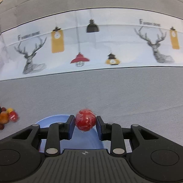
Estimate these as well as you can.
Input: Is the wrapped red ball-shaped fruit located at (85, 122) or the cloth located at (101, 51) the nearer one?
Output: Going with the wrapped red ball-shaped fruit.
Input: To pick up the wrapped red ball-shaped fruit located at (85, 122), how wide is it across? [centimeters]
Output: That'd be about 2.8 centimeters.
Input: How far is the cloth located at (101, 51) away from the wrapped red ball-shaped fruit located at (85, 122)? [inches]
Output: Around 15.9 inches, point to point.
